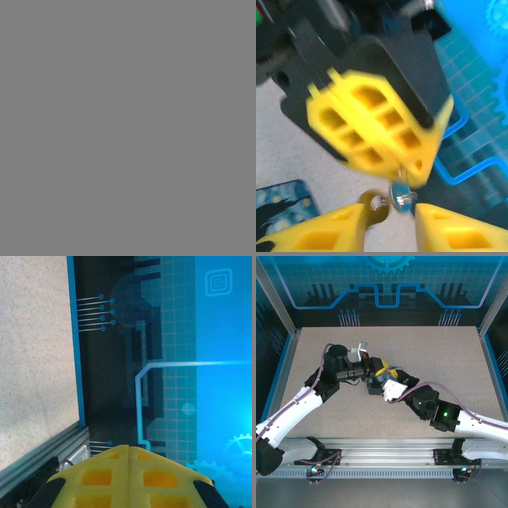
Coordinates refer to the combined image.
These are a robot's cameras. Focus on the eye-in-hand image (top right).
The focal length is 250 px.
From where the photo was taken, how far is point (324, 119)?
0.322 feet

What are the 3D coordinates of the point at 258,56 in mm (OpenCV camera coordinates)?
(-44, -25, 87)

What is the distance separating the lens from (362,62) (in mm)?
78

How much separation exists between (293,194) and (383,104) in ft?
1.072

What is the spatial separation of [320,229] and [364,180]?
1.877 ft

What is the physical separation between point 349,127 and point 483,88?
0.584 metres

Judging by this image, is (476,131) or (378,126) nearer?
(378,126)

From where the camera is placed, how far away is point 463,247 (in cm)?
7.3

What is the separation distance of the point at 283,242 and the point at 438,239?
0.134 feet

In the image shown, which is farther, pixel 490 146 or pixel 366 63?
pixel 490 146

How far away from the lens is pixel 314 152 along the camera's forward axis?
0.563 meters

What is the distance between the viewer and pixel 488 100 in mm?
601

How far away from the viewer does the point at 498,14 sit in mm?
585

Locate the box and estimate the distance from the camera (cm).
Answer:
[267, 212], 32.1 cm

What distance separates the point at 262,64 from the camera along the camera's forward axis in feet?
0.308

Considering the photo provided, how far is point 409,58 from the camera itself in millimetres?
87

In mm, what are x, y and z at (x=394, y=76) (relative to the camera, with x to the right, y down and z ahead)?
(4, -16, 78)

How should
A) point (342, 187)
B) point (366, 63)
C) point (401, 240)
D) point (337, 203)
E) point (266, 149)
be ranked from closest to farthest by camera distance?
1. point (366, 63)
2. point (266, 149)
3. point (337, 203)
4. point (342, 187)
5. point (401, 240)
